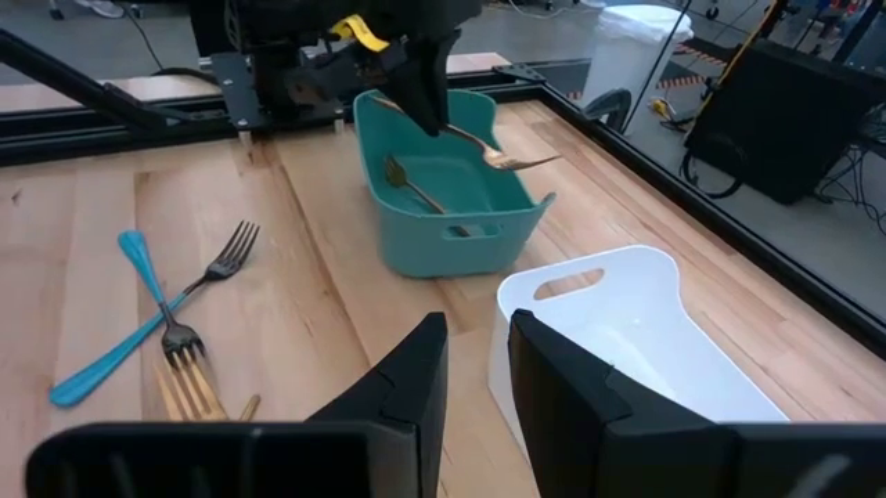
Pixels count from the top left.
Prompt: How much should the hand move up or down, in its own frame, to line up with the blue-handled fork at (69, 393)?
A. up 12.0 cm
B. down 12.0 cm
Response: B. down 12.0 cm

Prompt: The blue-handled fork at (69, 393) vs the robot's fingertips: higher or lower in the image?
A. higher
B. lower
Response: B. lower

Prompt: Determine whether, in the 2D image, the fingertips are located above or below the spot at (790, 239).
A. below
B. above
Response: A. below

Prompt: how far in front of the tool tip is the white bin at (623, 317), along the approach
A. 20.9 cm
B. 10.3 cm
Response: A. 20.9 cm

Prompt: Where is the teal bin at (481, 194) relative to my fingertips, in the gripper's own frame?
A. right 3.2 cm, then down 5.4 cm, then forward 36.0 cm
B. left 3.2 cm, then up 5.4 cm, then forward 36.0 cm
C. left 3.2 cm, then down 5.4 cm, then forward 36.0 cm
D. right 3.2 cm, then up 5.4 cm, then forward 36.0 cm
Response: A. right 3.2 cm, then down 5.4 cm, then forward 36.0 cm

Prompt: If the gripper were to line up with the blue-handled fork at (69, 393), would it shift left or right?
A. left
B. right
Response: A. left

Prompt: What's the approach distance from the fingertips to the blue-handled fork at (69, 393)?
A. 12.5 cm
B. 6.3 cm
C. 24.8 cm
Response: A. 12.5 cm

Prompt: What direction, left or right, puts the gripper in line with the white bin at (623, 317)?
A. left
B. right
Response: B. right

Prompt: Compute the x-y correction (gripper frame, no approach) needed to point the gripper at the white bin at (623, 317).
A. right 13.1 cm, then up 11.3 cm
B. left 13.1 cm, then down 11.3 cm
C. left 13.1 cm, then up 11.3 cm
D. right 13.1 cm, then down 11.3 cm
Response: D. right 13.1 cm, then down 11.3 cm

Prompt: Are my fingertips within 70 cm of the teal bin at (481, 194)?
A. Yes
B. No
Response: A. Yes

